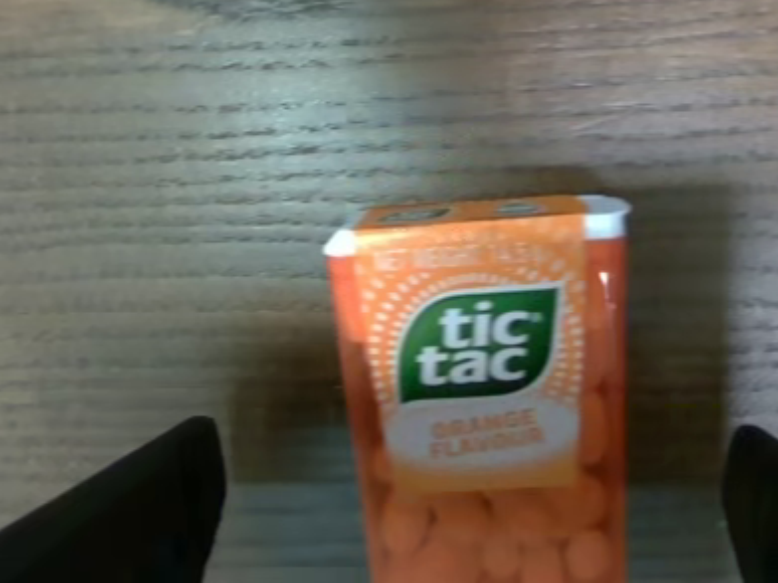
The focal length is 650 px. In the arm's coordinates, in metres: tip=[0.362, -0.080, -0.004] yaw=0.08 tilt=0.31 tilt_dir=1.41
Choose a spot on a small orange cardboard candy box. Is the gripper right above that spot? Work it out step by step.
Small orange cardboard candy box: pixel (476, 283)
Going straight down, the gripper lands at: (461, 465)
Offset right in the image: about 0.002 m
Offset up in the image: about 0.030 m
Image right, in the arm's axes = (cos(yaw), sin(yaw)) = (cos(0.08), sin(0.08)) = (0.997, 0.080)
Image up, in the arm's axes = (-sin(yaw), cos(yaw)) = (-0.080, 0.997)
Move = offset right * image right + offset up * image up = 0.002 * (0.997, 0.080) + 0.030 * (-0.080, 0.997) = (0.000, 0.030) m
Target = tip + move = (0.362, -0.080) + (0.000, 0.030) = (0.362, -0.050) m
Distance to move = sqrt(0.000^2 + 0.030^2) = 0.030 m
Lined up (within 0.02 m)? 0.030 >= 0.02, so no
